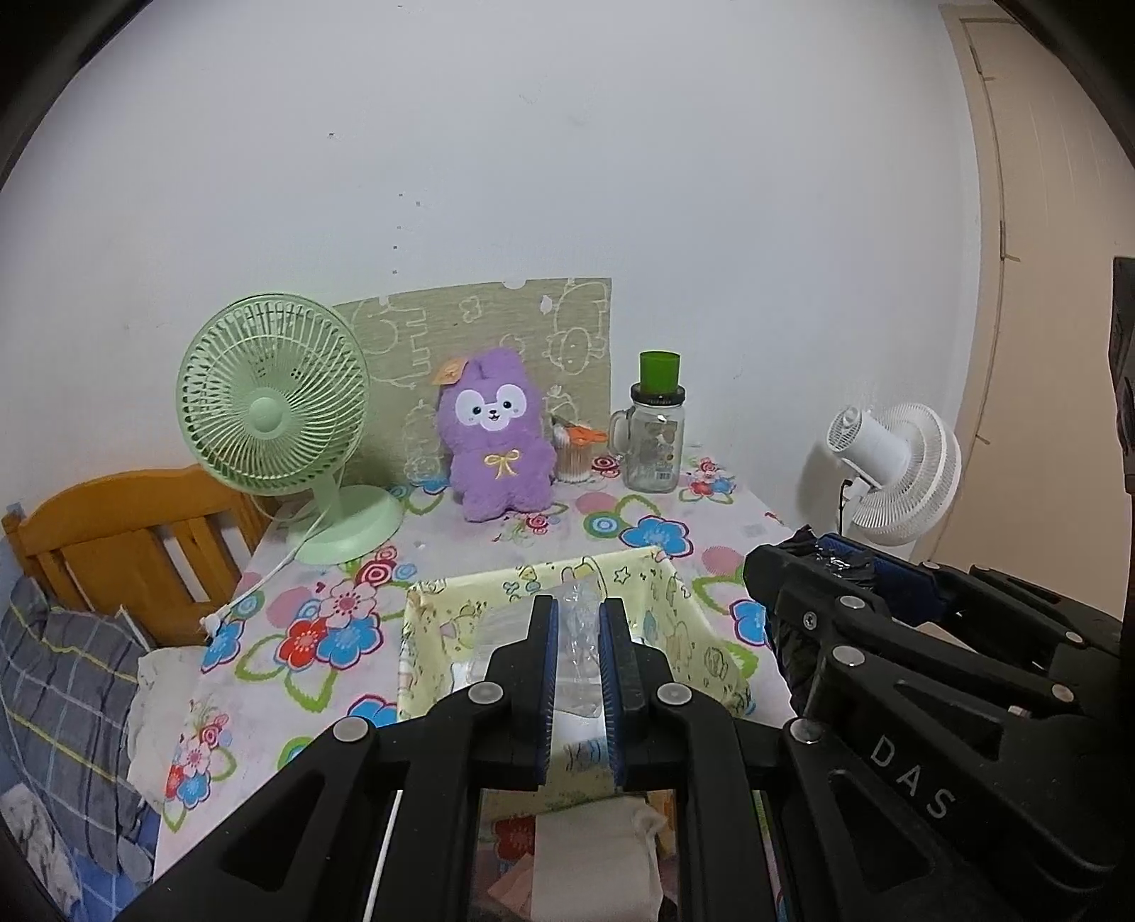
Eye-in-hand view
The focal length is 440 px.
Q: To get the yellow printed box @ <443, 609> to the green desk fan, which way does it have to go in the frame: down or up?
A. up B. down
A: A
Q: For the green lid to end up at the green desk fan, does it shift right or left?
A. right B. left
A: B
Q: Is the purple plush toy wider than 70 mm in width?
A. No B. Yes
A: B
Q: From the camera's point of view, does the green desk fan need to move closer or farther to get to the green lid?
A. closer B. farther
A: B
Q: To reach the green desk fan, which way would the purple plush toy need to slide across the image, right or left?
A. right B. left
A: B
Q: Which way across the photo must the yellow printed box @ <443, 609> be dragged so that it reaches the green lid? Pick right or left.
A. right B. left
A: A
